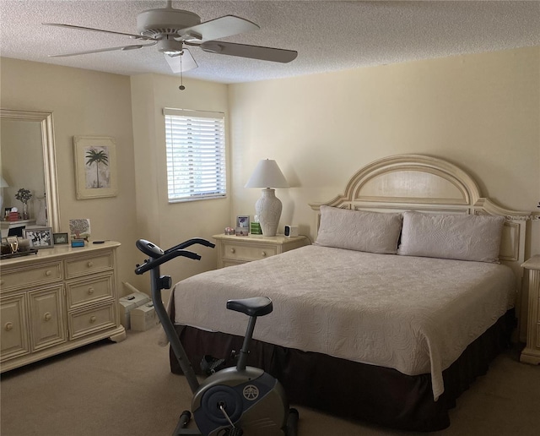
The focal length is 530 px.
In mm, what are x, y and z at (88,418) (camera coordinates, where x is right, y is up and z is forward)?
(-1077, -1186, 3133)

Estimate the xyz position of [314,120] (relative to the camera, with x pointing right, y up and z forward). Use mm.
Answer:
(441, 970, 5266)

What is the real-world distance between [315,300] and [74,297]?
209 cm

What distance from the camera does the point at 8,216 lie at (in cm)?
413

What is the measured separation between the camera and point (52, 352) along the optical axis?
3977mm

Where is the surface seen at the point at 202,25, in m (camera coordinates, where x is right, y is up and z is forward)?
(-0.31, 0.89, 2.46)

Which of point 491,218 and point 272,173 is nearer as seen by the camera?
point 491,218

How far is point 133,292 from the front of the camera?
510 centimetres

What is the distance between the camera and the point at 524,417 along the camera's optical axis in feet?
9.95

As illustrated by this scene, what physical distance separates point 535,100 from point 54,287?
3.96 metres

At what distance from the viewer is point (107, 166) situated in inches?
193

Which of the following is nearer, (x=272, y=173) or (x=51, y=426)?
(x=51, y=426)

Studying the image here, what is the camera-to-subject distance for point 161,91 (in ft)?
16.6

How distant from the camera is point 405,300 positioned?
3068 millimetres

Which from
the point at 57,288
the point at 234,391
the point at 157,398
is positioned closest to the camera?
the point at 234,391

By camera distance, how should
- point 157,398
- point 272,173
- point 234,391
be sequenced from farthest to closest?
1. point 272,173
2. point 157,398
3. point 234,391

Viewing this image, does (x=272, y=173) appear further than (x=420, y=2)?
Yes

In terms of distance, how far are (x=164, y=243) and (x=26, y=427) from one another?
2377 mm

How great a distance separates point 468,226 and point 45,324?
3.34 m

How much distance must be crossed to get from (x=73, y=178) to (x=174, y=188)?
1.02 metres

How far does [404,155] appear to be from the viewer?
4.68 metres

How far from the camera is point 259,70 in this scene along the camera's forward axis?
16.1ft

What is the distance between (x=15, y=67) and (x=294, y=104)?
2.56m
